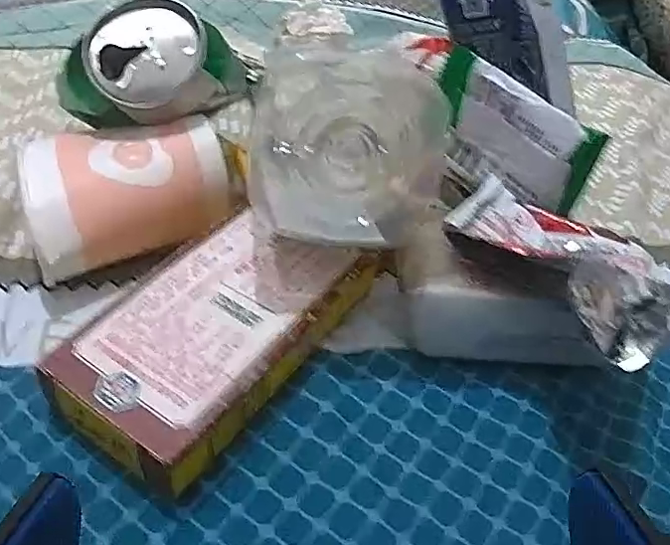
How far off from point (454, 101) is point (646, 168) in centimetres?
21.6

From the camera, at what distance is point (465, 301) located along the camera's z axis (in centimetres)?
20.9

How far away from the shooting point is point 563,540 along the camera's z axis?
177mm

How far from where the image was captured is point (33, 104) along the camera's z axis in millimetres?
355

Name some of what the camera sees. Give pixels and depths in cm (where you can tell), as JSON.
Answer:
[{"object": "green-white packet", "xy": [519, 121], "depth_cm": 24.8}, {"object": "blue-white carton", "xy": [503, 27], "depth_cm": 25.2}, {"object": "pink paper cup", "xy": [121, 197], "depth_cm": 22.2}, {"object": "clear plastic bottle", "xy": [339, 140]}, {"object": "pink flat box", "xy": [205, 340], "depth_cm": 19.1}, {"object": "crushed green can", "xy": [145, 57], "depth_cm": 23.3}]

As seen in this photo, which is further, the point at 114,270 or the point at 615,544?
the point at 114,270

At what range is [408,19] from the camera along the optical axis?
1.827 ft

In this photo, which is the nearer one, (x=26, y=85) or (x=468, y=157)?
(x=468, y=157)

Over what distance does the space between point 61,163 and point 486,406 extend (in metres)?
0.189

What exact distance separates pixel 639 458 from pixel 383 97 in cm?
16.0

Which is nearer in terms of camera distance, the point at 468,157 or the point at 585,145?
the point at 585,145

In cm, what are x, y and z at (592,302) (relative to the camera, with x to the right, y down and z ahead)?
(8.0, 0.9, 17.7)

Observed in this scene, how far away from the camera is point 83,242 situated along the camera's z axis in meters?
0.219

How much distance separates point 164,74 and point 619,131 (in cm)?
36.3

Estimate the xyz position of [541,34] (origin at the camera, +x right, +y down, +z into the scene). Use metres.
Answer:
(0.093, -0.109, 0.252)

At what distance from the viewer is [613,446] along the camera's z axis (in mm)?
206

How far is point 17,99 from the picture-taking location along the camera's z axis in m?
0.360

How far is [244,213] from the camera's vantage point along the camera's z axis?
0.797 ft
